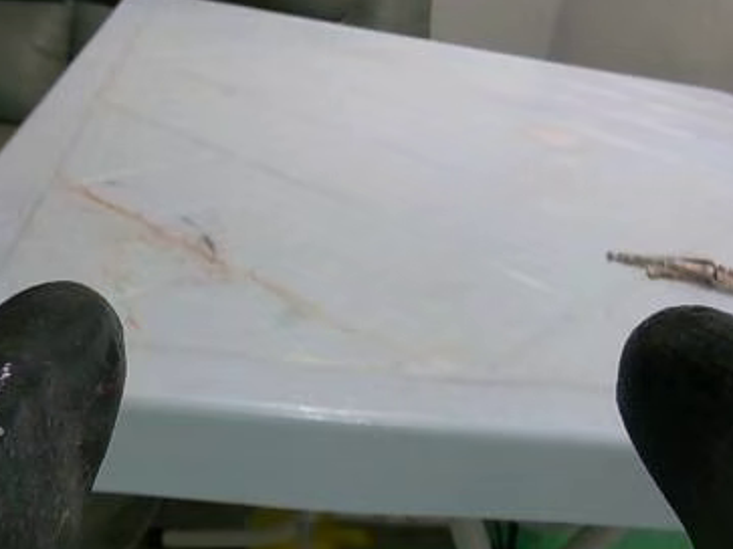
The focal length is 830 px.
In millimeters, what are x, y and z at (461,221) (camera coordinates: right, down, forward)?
(53, -30, 467)

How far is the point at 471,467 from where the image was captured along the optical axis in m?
0.295

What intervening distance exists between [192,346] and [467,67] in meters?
0.639

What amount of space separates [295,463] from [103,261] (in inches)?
4.96

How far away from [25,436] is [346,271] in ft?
1.014

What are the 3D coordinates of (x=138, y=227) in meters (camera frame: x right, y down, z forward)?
(-0.106, -0.022, 0.377)

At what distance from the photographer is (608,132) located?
0.735 m

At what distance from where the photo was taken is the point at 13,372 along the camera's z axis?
0.074m

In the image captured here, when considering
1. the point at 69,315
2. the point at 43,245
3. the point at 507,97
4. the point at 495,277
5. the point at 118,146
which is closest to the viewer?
the point at 69,315

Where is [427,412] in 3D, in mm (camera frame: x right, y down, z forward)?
(21, 49, 292)

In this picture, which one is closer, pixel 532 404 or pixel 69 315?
pixel 69 315

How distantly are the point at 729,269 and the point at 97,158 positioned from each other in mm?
352

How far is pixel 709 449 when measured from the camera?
0.286 feet

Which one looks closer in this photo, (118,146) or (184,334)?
(184,334)

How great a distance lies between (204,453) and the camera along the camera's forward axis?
276 millimetres

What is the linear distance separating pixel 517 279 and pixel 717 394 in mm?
325

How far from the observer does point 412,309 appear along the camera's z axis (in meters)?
0.358

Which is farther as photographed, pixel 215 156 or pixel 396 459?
pixel 215 156

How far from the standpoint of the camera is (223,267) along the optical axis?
358mm

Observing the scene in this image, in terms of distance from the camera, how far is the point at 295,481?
0.939 feet

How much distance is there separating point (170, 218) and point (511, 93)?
19.25 inches

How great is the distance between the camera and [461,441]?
29.1cm

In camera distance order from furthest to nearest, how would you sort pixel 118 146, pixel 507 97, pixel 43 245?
1. pixel 507 97
2. pixel 118 146
3. pixel 43 245
